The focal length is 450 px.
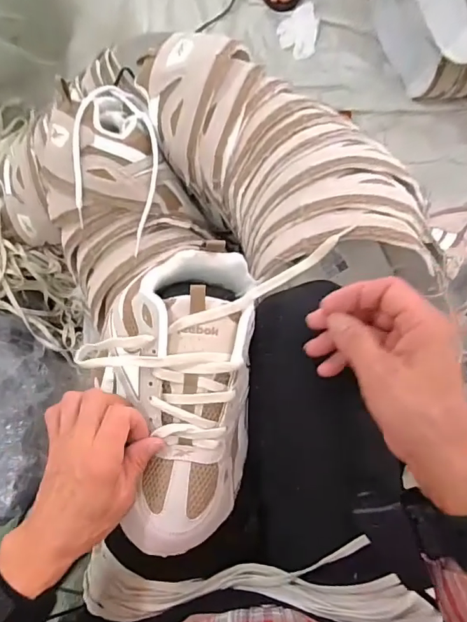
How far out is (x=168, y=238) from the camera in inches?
19.66

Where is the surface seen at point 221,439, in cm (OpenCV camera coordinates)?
(-1.0, 10.1, 33.7)

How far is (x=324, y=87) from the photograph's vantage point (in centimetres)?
92.0

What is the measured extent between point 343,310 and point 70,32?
2.994ft

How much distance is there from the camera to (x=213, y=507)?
0.33m

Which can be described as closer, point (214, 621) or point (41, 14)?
point (214, 621)

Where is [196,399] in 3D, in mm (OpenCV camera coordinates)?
(-29, 69, 333)

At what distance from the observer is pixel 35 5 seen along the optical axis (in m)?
0.86

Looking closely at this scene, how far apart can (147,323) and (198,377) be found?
0.182 ft

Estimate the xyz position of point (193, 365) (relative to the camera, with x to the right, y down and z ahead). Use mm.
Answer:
(-31, 42, 332)

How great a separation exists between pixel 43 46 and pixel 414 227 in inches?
32.52

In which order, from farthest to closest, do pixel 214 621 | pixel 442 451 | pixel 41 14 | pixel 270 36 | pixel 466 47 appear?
pixel 270 36, pixel 41 14, pixel 466 47, pixel 214 621, pixel 442 451

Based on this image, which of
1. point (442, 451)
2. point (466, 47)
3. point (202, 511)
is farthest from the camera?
point (466, 47)

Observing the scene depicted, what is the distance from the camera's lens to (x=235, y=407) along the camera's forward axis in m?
0.35

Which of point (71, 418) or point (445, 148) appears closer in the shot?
point (71, 418)

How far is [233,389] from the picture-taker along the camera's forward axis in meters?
0.34

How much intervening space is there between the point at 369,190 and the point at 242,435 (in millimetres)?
223

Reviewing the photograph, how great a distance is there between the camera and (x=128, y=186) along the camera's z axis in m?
0.47

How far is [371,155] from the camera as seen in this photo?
0.44 m

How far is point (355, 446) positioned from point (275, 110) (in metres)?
0.33

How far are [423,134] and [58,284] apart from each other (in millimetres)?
701

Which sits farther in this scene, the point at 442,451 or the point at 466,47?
the point at 466,47

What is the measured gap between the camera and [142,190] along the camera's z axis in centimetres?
47.3
